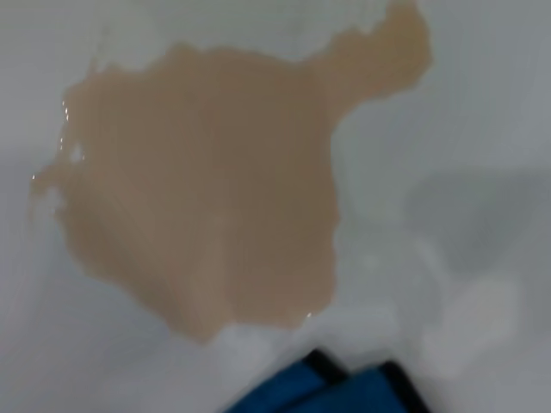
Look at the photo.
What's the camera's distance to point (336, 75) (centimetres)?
Maybe 25.4 centimeters.

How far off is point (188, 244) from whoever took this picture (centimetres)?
Somewhere near 24.1 centimeters.

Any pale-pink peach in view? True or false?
false

